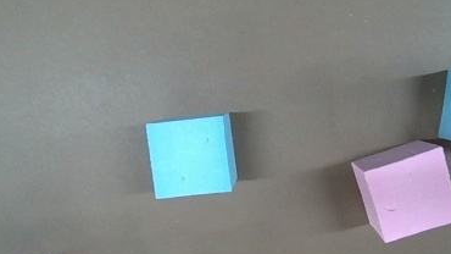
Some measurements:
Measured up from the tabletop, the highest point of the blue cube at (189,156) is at 2in.
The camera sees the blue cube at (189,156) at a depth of 14in.
